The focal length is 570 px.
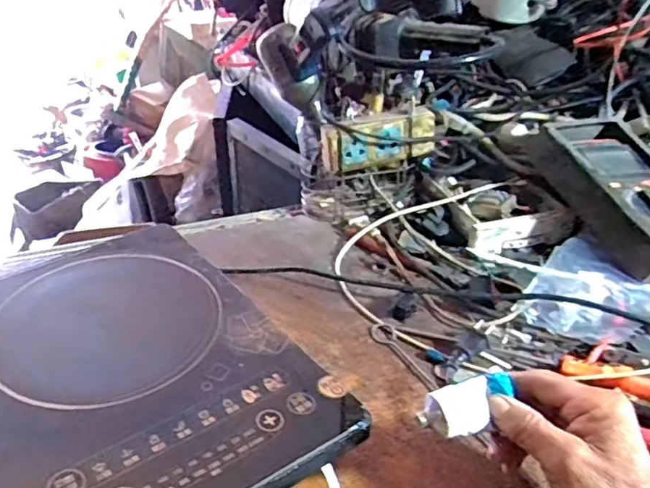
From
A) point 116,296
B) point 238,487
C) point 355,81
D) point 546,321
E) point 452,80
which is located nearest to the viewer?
point 238,487

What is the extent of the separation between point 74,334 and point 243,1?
1478 mm

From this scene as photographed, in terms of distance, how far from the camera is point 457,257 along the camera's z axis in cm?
70.7

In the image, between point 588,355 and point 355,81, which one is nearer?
point 588,355

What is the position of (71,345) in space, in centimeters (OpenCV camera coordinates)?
(-23.0, 9.1, 48.9)

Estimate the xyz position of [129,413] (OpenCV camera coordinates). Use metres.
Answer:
(-0.146, 0.126, 0.409)

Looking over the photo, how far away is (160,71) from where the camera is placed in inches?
101.38

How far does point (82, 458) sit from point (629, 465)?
13.71 inches

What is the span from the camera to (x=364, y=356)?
0.567 meters

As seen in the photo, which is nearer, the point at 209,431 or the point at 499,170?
the point at 209,431

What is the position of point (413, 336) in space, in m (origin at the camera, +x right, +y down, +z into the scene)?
(0.087, 0.094, 0.596)

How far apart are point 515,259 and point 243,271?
0.324 metres

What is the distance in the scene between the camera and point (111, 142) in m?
2.716

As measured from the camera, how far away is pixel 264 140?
4.026 feet

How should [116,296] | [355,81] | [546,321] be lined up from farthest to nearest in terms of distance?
[355,81] → [546,321] → [116,296]

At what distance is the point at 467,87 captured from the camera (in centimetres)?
95.1

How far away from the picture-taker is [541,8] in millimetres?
1080

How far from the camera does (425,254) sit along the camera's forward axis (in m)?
0.705

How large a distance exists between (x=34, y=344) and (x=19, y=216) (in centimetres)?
197.4

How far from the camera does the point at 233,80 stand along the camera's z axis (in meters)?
1.573

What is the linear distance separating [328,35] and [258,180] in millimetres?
663

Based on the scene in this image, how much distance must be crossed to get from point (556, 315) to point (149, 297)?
1.328 ft

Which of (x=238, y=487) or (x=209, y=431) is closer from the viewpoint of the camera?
(x=238, y=487)
